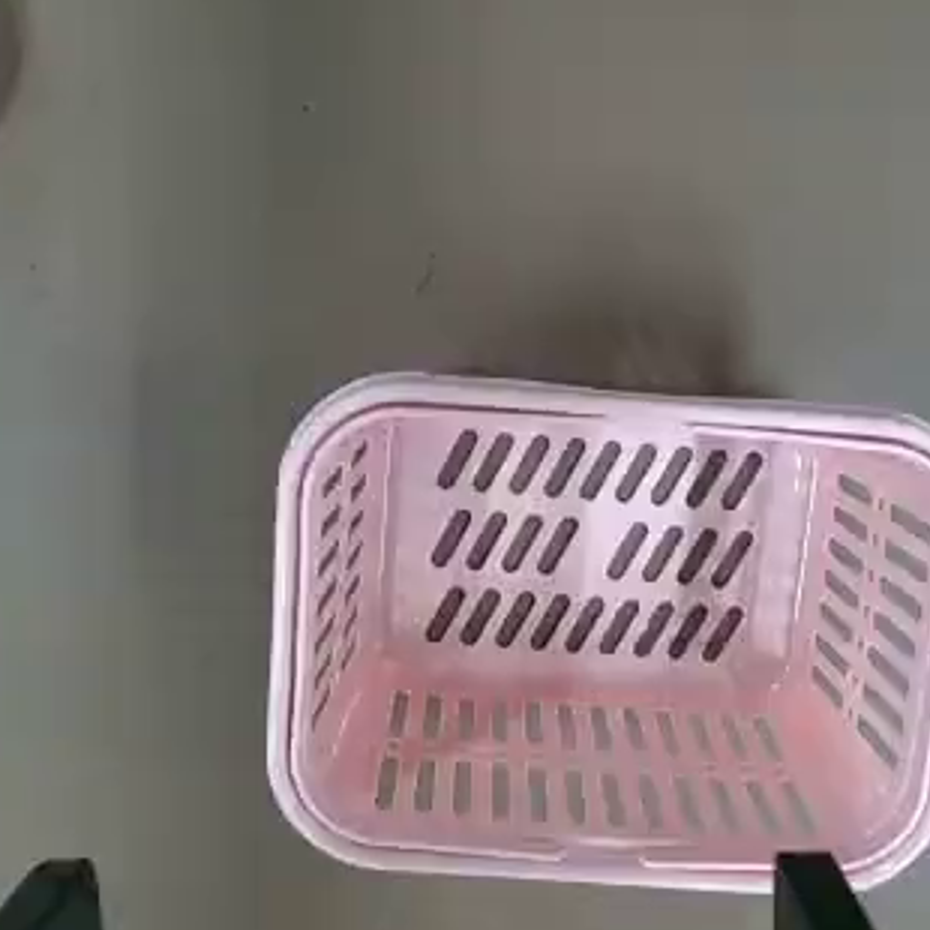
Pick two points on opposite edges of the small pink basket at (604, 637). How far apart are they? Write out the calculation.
Physical span ≈ 19.8 cm
Edge pixels: (609, 880), (642, 396)
Span in the image = √((642 - 609)² + (880 - 396)²) = 485 px
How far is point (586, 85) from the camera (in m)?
0.56
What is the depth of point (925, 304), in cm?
58.0
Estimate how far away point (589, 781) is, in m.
0.53
